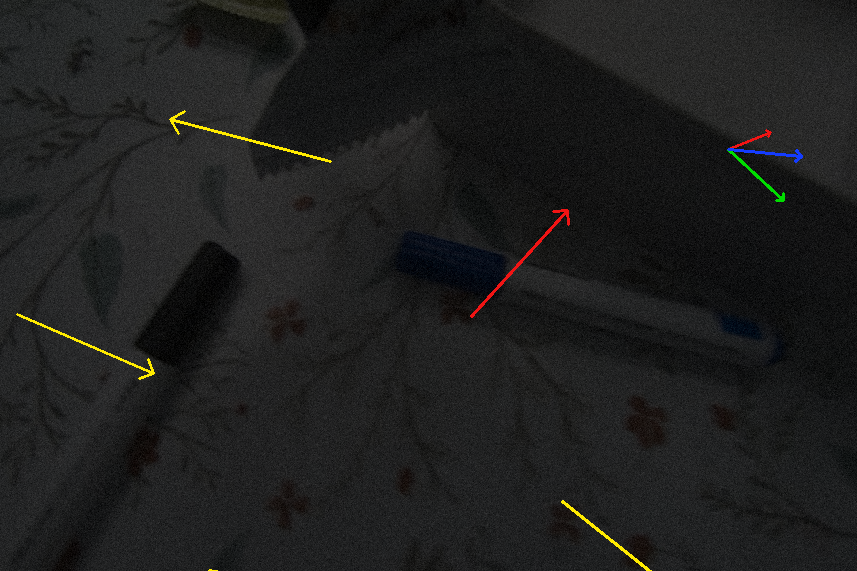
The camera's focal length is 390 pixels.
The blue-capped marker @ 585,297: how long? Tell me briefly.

Tip to tip, the blue-capped marker @ 585,297 measures about 143 millimeters.

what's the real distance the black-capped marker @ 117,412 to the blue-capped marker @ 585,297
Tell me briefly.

The black-capped marker @ 117,412 and the blue-capped marker @ 585,297 sit about 155 millimeters from each other.

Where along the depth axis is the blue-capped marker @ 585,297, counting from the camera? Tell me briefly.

The distance from the camera to the blue-capped marker @ 585,297 is 139 millimeters.

